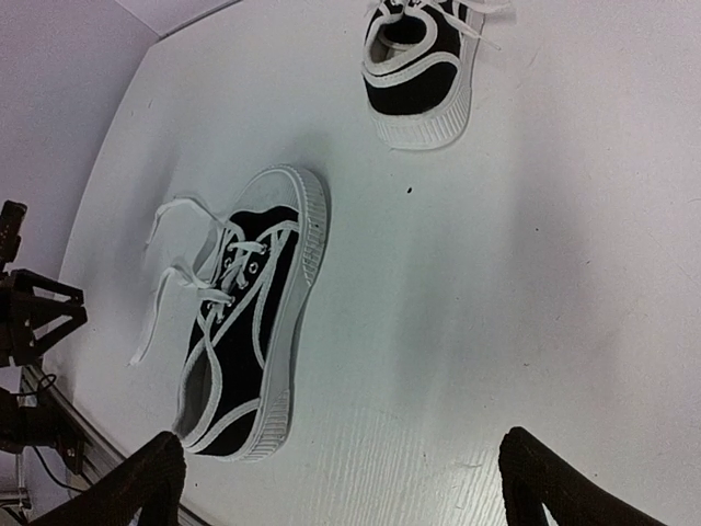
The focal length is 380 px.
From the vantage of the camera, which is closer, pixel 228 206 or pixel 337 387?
pixel 337 387

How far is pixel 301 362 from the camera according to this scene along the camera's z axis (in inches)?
11.45

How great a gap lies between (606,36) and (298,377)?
1.299ft

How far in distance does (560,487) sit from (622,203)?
0.223m

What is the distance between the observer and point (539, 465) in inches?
2.82

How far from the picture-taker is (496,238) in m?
0.245

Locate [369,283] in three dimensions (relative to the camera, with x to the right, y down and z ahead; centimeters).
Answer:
(2.0, 1.4, 28.2)

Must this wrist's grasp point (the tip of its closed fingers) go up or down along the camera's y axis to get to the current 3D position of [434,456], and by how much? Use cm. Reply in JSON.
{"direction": "down", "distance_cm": 7.8}

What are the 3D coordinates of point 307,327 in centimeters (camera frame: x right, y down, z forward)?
(-2.8, 5.0, 29.7)

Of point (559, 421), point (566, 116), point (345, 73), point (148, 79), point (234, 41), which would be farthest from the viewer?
point (148, 79)

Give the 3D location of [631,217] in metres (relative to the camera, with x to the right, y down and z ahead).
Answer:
(0.195, -0.031, 0.202)

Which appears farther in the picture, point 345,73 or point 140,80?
point 140,80

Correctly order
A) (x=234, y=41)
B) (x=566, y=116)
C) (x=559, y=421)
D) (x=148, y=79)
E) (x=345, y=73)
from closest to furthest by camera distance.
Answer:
(x=559, y=421) → (x=566, y=116) → (x=345, y=73) → (x=234, y=41) → (x=148, y=79)

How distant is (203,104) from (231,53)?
0.303ft

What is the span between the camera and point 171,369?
0.359 meters

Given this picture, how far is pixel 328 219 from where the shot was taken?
0.313 meters

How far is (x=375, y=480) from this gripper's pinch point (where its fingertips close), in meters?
0.179

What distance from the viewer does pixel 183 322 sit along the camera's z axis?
0.366 m

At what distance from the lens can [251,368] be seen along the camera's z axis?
24.8cm

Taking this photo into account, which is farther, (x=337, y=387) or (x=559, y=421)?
(x=337, y=387)

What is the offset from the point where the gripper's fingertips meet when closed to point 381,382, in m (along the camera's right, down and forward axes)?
(0.025, 0.033, 0.163)

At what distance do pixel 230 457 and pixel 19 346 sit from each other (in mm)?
220

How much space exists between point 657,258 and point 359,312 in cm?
21.8

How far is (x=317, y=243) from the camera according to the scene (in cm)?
29.5

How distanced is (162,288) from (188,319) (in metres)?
0.065

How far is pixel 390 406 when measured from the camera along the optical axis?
0.819 ft

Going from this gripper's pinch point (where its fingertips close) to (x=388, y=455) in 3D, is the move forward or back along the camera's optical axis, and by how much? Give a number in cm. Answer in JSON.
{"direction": "forward", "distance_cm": 14.6}
